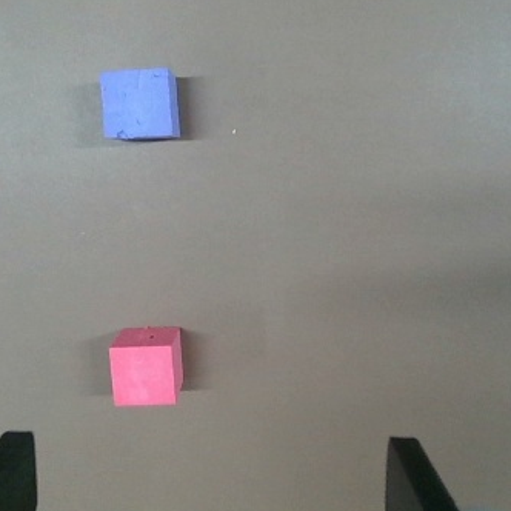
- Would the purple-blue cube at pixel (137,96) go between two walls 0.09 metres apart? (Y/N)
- Y
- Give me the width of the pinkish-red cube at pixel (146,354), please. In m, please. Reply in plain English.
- Best guess: 0.065 metres.
